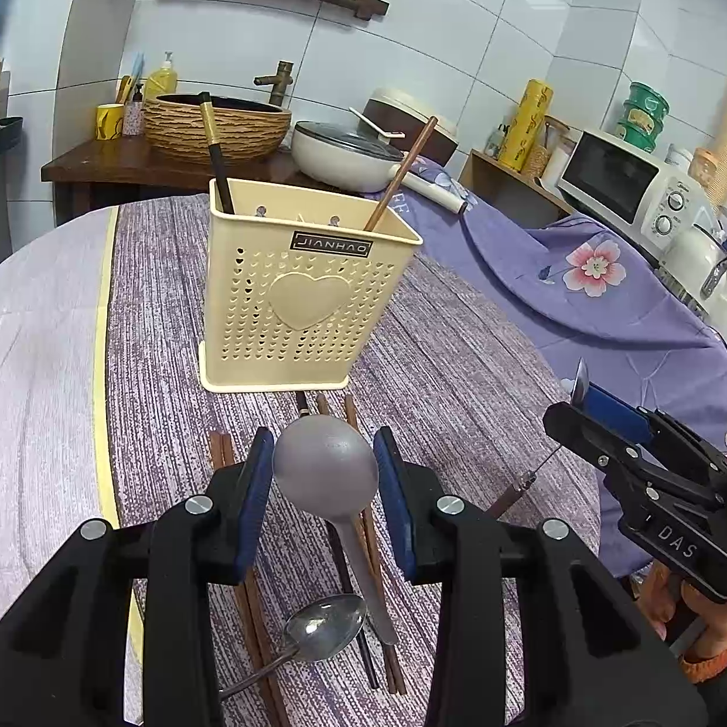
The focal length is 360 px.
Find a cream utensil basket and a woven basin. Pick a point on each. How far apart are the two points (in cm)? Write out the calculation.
Cream utensil basket: at (297, 286), depth: about 23.3 cm
Woven basin: at (252, 130), depth: about 69.1 cm
Offset across the image: about 45.8 cm
Depth offset = 69.1 - 23.3 = 45.8 cm
Total distance = sqrt(offset across the image^2 + depth offset^2) = sqrt(45.8^2 + 45.8^2) = 64.8 cm
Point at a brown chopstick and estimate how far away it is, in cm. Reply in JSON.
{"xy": [350, 403], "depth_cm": 31.4}
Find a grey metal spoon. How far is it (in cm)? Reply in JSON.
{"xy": [317, 632], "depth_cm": 16.1}
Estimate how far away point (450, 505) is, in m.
0.072
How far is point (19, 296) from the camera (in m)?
0.285
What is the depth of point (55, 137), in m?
0.588
